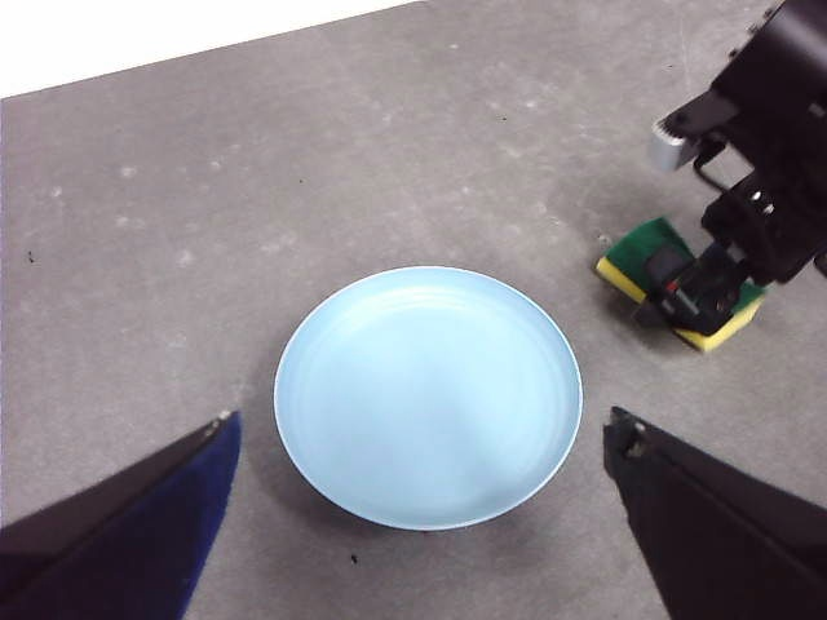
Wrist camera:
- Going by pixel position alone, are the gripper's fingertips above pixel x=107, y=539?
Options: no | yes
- yes
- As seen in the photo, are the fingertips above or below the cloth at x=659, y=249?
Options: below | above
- below
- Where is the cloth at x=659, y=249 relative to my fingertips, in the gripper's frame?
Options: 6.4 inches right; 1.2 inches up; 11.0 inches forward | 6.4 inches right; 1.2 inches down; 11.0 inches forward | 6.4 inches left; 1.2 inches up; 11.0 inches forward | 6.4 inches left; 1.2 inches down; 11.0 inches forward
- 6.4 inches right; 1.2 inches down; 11.0 inches forward
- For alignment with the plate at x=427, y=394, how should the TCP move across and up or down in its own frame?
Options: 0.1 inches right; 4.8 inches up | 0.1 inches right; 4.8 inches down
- 0.1 inches right; 4.8 inches down
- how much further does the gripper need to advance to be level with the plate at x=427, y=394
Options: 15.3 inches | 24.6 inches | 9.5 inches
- 9.5 inches
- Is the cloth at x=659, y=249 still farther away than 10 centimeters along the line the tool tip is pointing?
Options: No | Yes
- Yes
